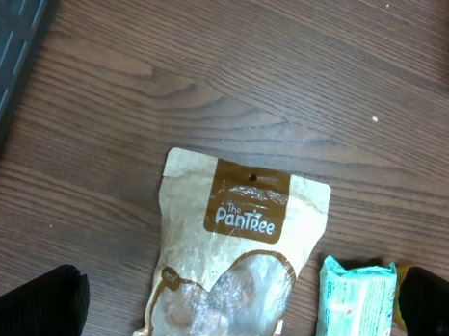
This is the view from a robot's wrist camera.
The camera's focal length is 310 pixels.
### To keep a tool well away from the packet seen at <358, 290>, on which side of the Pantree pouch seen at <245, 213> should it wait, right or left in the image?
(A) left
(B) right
(A) left

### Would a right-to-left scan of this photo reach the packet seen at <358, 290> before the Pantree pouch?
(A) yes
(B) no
(A) yes

